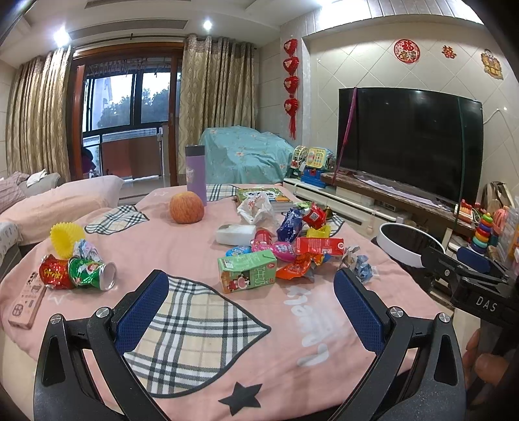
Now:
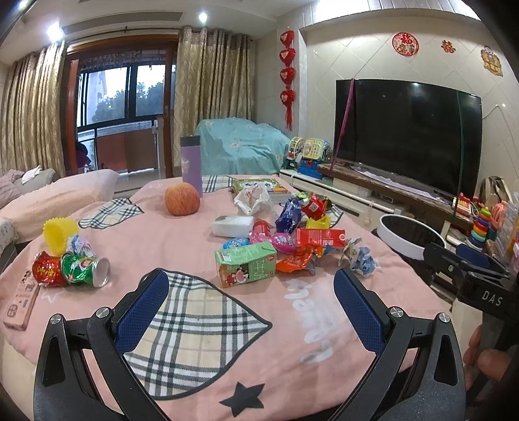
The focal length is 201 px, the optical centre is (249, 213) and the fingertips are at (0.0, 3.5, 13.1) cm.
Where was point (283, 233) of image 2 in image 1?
[284, 242]
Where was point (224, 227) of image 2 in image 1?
[227, 235]
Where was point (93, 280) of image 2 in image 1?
[100, 284]
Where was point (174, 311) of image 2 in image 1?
[178, 314]
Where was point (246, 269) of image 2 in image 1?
[247, 276]
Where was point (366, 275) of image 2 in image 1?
[364, 282]
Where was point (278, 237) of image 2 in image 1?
[279, 246]
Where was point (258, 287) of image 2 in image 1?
[258, 293]
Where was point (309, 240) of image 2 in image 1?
[309, 249]
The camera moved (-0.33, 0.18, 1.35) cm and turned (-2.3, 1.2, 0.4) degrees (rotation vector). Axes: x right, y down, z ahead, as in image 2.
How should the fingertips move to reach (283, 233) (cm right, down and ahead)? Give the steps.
Same point in image 1: (284, 242)
Lens distortion: small
With the camera's turn undone = (284, 242) rotated by (2.3, -1.2, -0.4) degrees = (280, 233)
Parallax in x = 280 - 283 = -3 px, too small to triangulate
Depth by eye ≈ 36.3 cm
Right of the camera ≈ 6.3 cm
Down from the camera ≈ 3.8 cm
From the fingertips = (right, down, depth) - fingertips = (6.3, 3.8, 36.3) - (0.0, 3.5, 13.1) = (6.3, 0.3, 23.2) cm
Between the fingers? no
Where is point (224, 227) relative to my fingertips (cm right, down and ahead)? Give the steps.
Same point in image 1: (227, 235)
Lens distortion: small
With the camera's turn undone = (227, 235) rotated by (2.3, -1.2, -0.4) degrees = (223, 227)
Parallax in x = 223 - 224 = -1 px, too small to triangulate
Depth by eye ≈ 38.9 cm
Right of the camera = (x - centre x) * depth / focal length = (224 - 249) * 38.9 / 201 = -4.8 cm
Down from the camera = (y - centre y) * depth / focal length = (227 - 213) * 38.9 / 201 = 2.7 cm
From the fingertips = (right, down, depth) - fingertips = (-4.8, 2.7, 38.9) - (0.0, 3.5, 13.1) = (-4.8, -0.8, 25.8) cm
Between the fingers? no
